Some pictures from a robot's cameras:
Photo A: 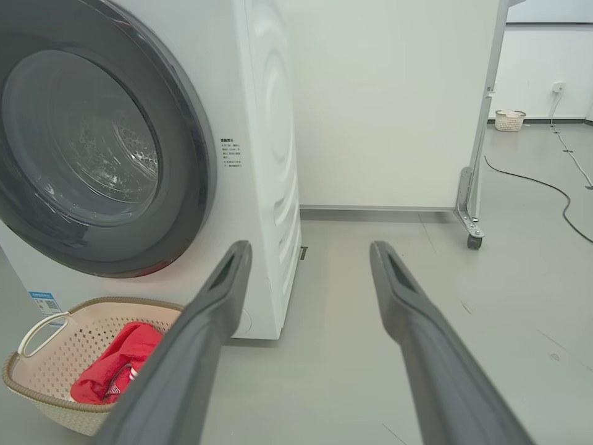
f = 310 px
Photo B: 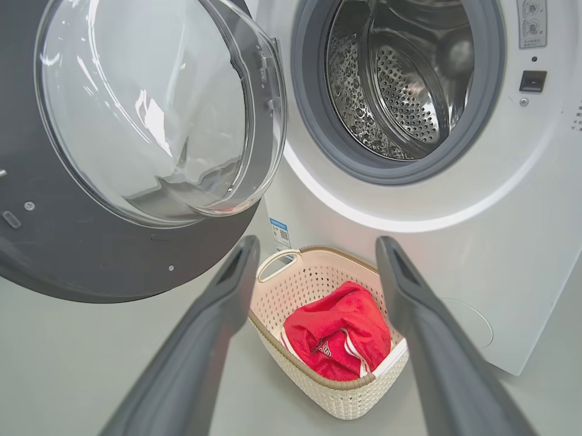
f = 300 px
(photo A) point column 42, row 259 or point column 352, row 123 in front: Point column 42, row 259.
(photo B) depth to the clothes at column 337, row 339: 19.0 inches.
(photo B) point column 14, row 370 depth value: 25.2 inches.
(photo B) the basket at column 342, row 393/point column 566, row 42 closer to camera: Point column 566, row 42.
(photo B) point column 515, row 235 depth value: 14.7 inches.
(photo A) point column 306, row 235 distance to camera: 45.7 inches.
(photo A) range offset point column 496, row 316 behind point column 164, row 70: 11.5 inches.
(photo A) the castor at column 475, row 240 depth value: 38.4 inches.
